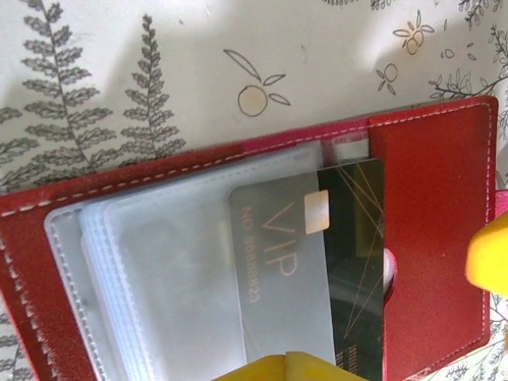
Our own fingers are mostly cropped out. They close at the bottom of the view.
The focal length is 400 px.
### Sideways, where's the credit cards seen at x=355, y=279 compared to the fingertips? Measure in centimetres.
Right: 2.1 centimetres.

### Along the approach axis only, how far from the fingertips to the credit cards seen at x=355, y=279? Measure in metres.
About 0.033 metres.

